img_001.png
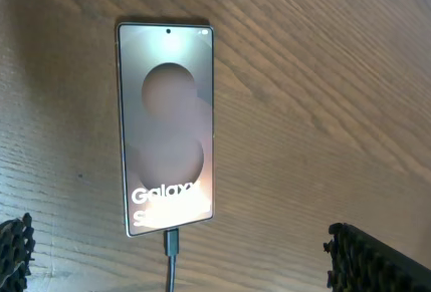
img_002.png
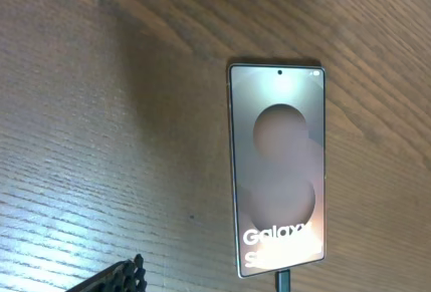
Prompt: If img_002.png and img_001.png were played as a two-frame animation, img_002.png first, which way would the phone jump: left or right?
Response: left

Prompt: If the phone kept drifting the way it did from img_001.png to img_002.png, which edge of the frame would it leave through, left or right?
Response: right

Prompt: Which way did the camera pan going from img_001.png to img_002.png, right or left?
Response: left

